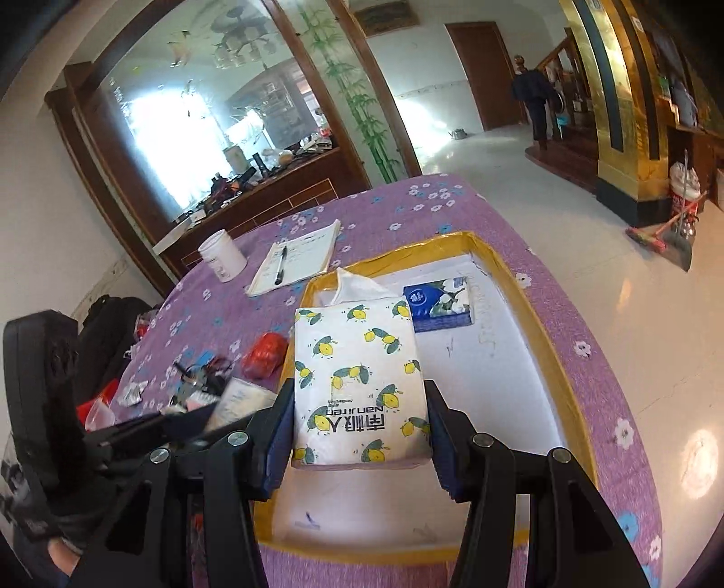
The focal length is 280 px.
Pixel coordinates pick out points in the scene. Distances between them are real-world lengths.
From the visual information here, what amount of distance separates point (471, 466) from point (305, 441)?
0.059 meters

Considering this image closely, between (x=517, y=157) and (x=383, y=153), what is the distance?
220.4cm

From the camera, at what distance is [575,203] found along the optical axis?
1.445 meters

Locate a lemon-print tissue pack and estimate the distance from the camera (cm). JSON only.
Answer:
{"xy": [358, 385], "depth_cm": 10.2}

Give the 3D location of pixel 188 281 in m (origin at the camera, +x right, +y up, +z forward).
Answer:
(-0.496, 0.091, 0.706)

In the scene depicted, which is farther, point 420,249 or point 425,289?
point 420,249

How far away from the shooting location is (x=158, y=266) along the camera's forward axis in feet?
5.000

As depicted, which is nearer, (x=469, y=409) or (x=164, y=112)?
(x=469, y=409)

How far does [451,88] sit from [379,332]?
190.90 inches

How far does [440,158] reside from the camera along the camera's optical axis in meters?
3.059

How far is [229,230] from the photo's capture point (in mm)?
1236

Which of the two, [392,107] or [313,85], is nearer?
[313,85]

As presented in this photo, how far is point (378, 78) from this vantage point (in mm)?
887

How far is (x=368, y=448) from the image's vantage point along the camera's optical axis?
0.301 ft

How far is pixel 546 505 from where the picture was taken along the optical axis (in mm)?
48

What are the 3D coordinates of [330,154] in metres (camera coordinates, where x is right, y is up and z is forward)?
(-0.118, 0.679, 1.058)

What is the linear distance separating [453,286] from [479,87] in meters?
4.869

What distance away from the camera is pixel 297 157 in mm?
1129
